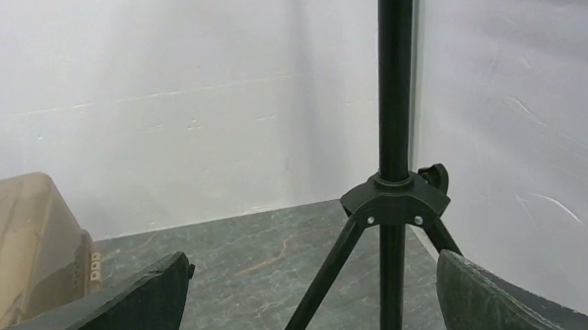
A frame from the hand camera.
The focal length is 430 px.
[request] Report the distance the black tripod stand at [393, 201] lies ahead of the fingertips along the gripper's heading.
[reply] 9.5 centimeters along the approach axis.
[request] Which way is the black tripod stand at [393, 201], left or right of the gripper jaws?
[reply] Pretty sure it's right.
